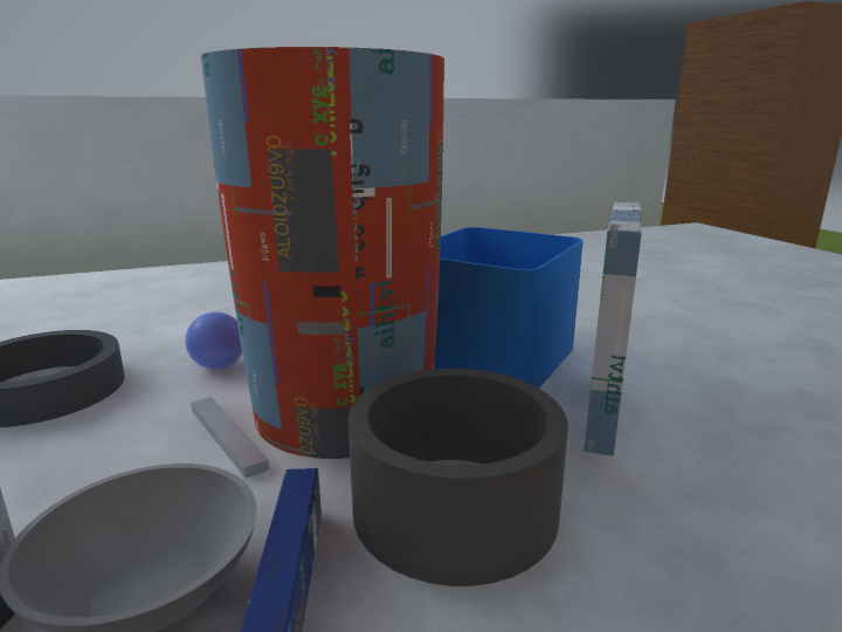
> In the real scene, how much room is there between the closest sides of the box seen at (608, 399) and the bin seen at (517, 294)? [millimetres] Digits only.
28
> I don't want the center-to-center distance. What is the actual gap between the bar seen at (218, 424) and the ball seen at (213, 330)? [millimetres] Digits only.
41
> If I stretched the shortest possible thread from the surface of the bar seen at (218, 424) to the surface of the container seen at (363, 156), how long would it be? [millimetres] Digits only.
9
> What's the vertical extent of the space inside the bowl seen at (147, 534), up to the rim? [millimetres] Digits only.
26
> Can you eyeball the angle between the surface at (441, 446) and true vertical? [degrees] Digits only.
0
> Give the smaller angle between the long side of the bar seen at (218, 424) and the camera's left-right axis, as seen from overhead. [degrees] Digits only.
53
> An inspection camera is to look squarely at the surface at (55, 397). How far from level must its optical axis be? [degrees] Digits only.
0
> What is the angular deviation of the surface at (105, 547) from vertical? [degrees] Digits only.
43
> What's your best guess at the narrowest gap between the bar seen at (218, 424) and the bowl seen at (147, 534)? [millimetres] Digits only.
37
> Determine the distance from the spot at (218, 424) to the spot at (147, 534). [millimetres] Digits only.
90
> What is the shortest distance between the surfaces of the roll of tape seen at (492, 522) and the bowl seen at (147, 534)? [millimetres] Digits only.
39
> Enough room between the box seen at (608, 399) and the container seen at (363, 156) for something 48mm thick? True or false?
True
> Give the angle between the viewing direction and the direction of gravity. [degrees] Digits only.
71
